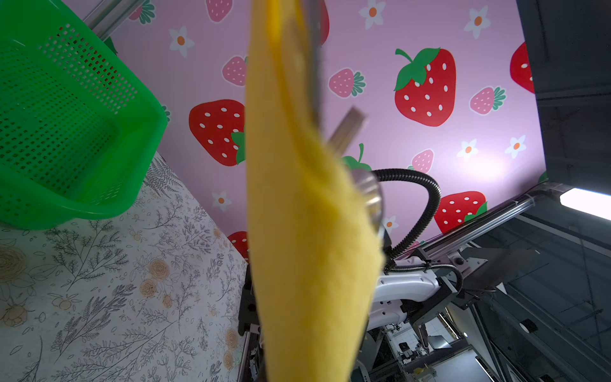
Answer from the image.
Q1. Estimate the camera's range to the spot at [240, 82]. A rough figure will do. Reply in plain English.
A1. Looking through the camera, the spot at [240, 82] is about 57 centimeters away.

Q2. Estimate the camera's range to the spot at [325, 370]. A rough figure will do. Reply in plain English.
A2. Looking through the camera, the spot at [325, 370] is about 7 centimeters away.

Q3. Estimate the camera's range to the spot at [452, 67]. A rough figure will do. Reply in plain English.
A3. Looking through the camera, the spot at [452, 67] is about 56 centimeters away.

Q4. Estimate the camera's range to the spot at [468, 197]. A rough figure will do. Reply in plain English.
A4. Looking through the camera, the spot at [468, 197] is about 69 centimeters away.

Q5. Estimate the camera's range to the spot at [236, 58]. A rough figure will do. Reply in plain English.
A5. Looking through the camera, the spot at [236, 58] is about 55 centimeters away.

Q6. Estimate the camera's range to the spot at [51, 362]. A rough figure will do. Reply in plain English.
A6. Looking through the camera, the spot at [51, 362] is about 22 centimeters away.

